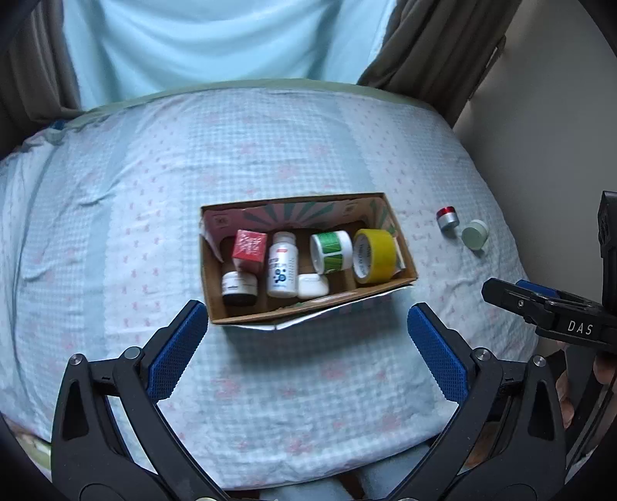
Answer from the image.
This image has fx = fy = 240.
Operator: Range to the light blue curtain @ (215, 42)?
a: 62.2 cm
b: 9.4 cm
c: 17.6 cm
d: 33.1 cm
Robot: a
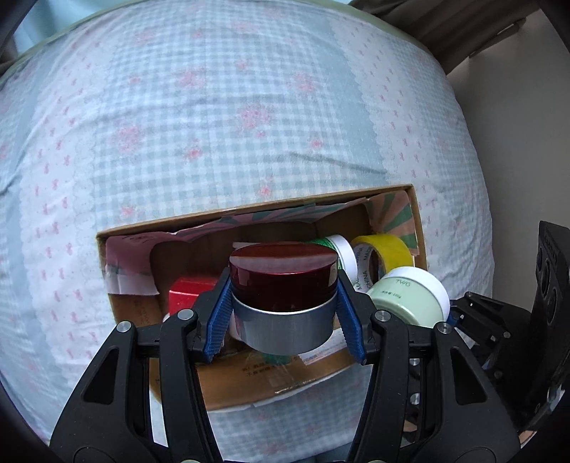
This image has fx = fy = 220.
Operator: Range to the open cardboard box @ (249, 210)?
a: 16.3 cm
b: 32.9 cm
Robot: a
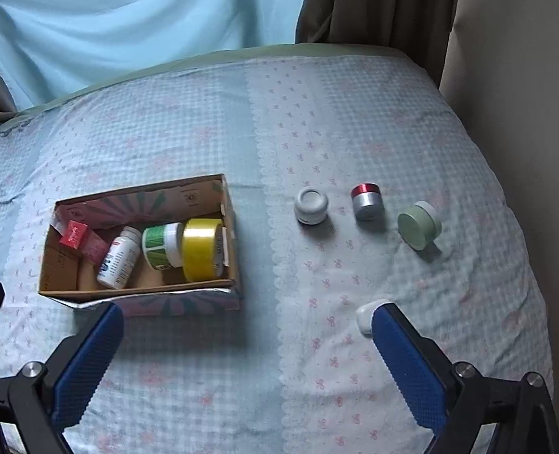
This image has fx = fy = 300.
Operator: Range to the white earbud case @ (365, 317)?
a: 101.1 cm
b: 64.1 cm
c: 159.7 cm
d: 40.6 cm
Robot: d
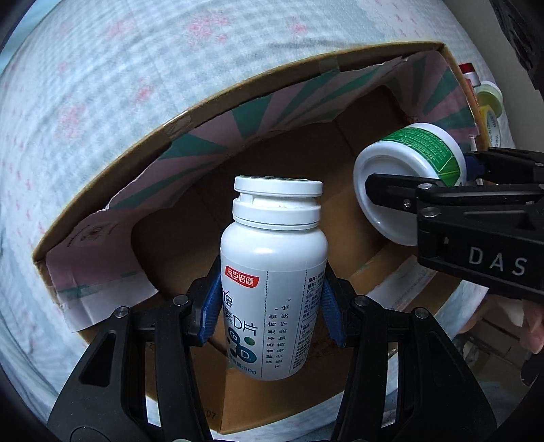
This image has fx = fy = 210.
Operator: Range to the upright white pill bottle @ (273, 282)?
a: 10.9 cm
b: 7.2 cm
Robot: b
